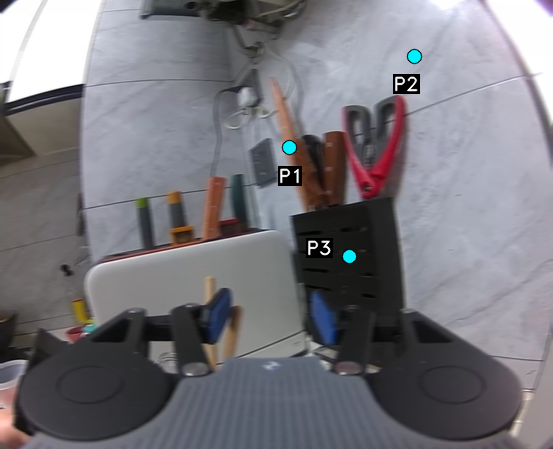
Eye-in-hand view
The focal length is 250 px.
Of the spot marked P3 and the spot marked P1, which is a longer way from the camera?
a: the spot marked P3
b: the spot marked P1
b

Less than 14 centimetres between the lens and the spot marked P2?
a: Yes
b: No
b

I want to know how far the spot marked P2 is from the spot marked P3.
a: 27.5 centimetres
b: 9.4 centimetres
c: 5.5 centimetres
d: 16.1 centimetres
a

